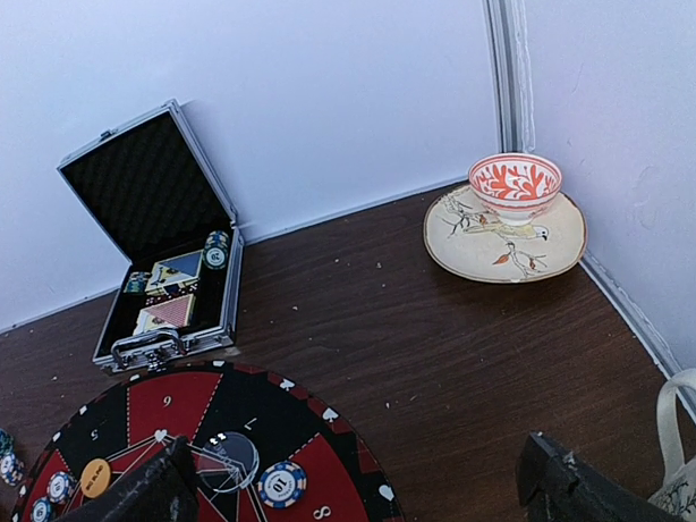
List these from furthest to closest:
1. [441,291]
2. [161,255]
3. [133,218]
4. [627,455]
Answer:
[161,255], [133,218], [441,291], [627,455]

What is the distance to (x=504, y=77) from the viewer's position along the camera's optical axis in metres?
0.47

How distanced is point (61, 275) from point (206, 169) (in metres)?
0.39

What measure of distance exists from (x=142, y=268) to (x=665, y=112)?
696 millimetres

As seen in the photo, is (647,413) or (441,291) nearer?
(647,413)

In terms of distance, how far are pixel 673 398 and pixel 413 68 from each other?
478 millimetres

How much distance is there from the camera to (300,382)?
0.37m

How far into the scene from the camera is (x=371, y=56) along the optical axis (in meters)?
0.46

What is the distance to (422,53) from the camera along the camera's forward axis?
463 mm

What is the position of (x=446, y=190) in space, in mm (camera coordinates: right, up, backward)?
(146, 106, -556)

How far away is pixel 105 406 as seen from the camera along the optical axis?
15.47 inches

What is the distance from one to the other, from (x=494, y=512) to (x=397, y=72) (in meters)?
0.51

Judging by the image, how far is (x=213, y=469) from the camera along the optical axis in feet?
1.00

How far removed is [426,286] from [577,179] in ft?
0.81

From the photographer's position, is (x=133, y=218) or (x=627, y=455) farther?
(x=133, y=218)

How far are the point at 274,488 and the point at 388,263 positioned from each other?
0.935 ft

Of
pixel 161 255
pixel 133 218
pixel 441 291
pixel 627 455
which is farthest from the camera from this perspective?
pixel 161 255

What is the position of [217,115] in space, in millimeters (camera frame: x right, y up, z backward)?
(-178, 197, -477)

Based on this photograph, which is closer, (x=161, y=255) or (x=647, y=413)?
(x=647, y=413)

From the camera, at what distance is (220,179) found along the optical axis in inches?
21.12

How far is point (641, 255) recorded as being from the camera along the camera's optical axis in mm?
339

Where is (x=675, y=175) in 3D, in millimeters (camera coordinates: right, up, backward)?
(298, 78, -256)

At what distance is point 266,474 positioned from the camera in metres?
0.29
